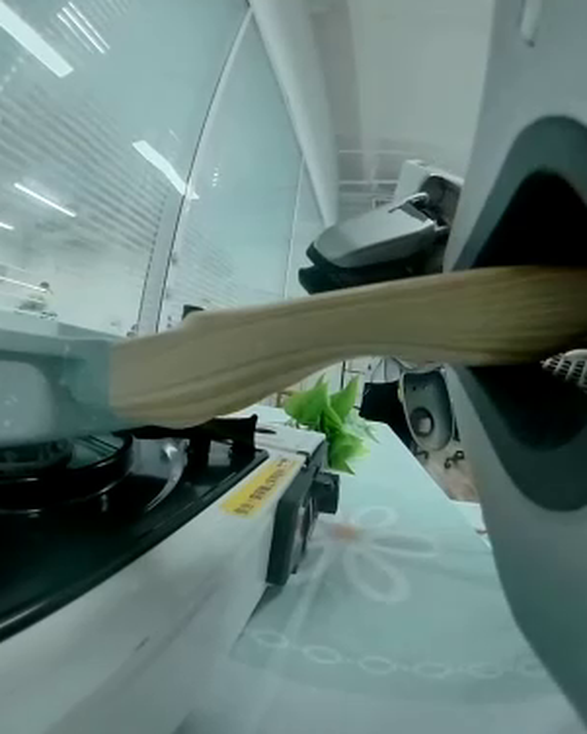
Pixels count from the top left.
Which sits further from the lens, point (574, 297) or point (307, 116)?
point (307, 116)
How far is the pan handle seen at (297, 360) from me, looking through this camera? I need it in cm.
8.2 centimetres
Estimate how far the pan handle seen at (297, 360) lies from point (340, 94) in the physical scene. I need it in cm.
311.9 centimetres
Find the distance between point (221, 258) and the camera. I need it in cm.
95.9 centimetres
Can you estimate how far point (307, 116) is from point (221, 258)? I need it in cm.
148.4 centimetres
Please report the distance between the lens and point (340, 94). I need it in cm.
197.7 centimetres
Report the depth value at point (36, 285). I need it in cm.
40.0 centimetres
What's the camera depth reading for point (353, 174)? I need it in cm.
304.2 centimetres
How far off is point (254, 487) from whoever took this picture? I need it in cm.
13.8 centimetres
